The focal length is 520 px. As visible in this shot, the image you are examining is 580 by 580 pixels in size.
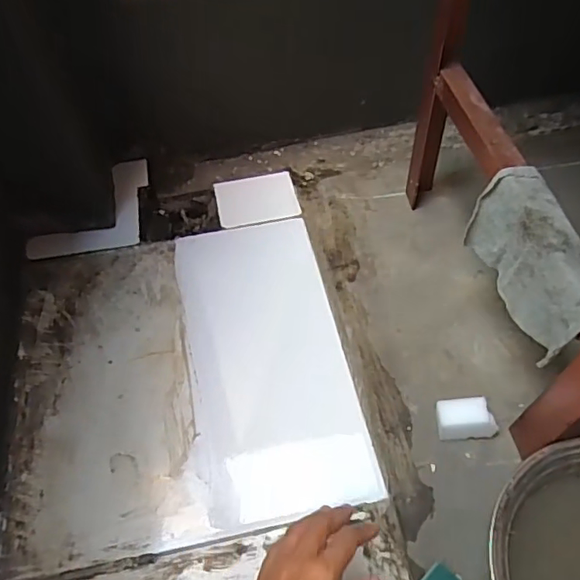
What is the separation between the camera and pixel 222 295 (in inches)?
44.26

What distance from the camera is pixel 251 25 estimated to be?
2.684ft

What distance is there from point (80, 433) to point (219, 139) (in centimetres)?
51.1

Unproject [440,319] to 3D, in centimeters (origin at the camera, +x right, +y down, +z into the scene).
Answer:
(18.2, 3.6, 63.3)

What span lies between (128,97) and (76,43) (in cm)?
9.8

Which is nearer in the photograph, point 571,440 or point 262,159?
point 571,440

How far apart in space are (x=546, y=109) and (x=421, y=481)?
66.5 cm

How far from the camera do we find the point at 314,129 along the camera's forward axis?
913 mm

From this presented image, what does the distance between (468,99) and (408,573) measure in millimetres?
477

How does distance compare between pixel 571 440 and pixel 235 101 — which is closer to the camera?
pixel 571 440

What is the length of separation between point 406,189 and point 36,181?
19.31 inches

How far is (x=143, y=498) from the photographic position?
0.53 meters

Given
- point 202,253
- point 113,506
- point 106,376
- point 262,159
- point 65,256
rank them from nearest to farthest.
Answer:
1. point 113,506
2. point 106,376
3. point 65,256
4. point 262,159
5. point 202,253

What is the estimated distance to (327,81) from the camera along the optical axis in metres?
0.89

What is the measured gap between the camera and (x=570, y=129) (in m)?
0.82

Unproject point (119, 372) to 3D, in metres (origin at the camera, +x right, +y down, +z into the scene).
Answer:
(-0.200, 0.097, 0.614)

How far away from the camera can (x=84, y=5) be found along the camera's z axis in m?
0.68

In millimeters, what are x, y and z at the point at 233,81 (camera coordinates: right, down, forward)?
(-90, -336, 842)

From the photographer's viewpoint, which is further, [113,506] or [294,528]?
[113,506]

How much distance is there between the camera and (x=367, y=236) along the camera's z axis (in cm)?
72.4

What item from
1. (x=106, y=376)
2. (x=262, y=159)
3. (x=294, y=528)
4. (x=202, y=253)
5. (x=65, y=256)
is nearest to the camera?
(x=294, y=528)

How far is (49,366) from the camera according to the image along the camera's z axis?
2.022 ft

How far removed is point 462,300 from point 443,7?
32.9cm
